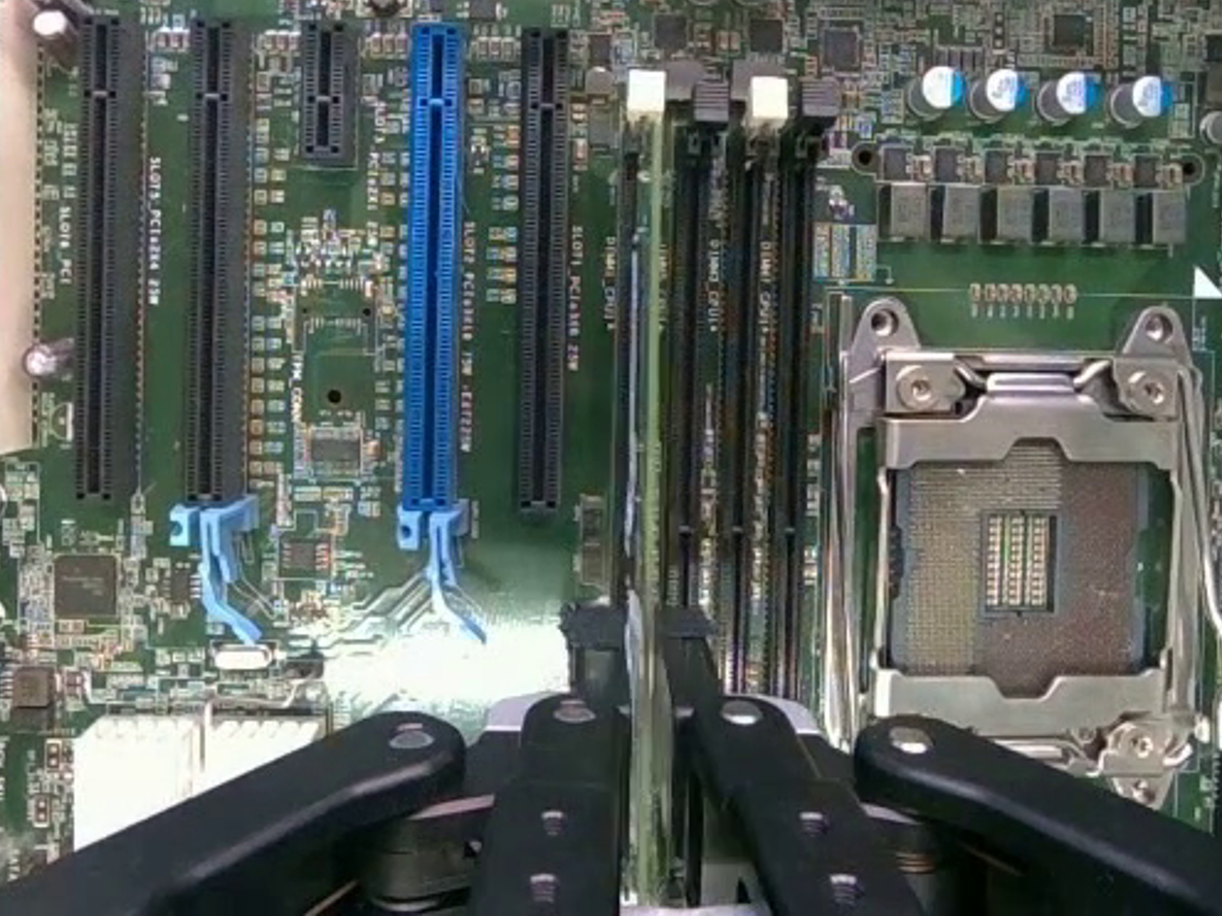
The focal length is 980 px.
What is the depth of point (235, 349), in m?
0.188
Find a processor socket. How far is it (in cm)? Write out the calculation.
Position in the image: (1030, 618)
Edges: (828, 546), (1210, 556)
Span in pixels = sqrt((1210 - 828)**2 + (556 - 546)**2) = 382 px
Real span ~ 7.6 cm
Depth = focal length * real span / span in pixels = 980 * 7.6 / 382 = 19.5 cm
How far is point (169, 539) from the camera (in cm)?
18.9
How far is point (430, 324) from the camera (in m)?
0.185
